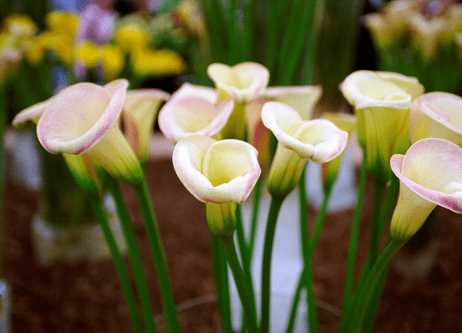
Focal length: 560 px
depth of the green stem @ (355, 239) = 0.57m
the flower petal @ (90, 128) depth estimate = 0.46m
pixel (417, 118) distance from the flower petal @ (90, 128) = 0.27m
